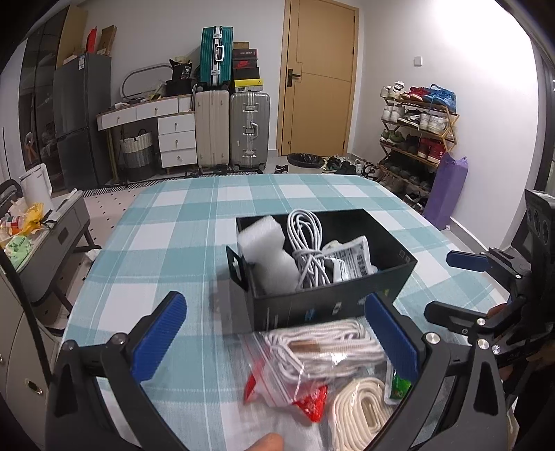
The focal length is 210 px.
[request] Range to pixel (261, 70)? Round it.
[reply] 6 feet
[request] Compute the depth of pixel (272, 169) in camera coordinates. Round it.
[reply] 6 feet
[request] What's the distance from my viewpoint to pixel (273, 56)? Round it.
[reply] 6 feet
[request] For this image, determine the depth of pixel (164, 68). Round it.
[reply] 5 feet
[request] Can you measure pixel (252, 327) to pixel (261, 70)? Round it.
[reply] 8 feet
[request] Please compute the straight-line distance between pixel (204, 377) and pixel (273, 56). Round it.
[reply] 8 feet
